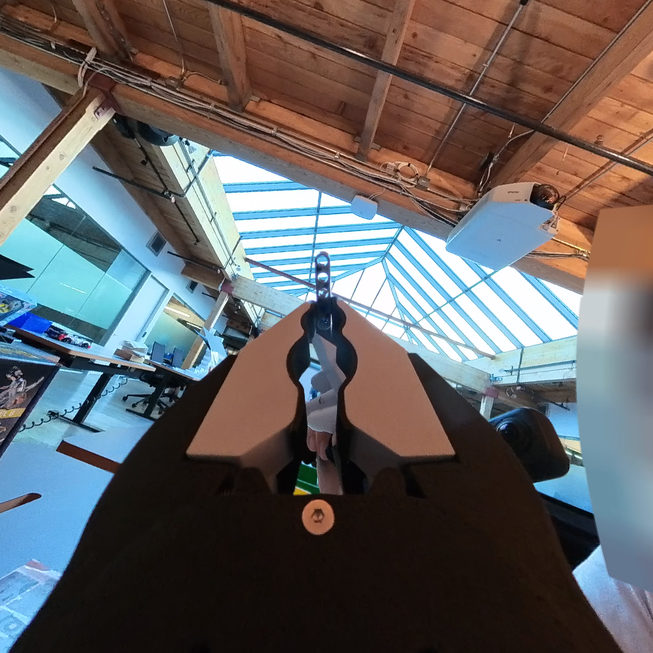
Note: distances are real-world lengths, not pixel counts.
Q1. What's the spatial distance between the spot at (57, 274) and the spot at (432, 385)?
A1. 5.85 m or so.

Q2. How far away from the viewer does the spot at (544, 161) sit?
A2. About 2.28 m from the camera.

Q3. What's the camera depth reading for the spot at (432, 385)?
A3. Somewhere near 0.08 m.

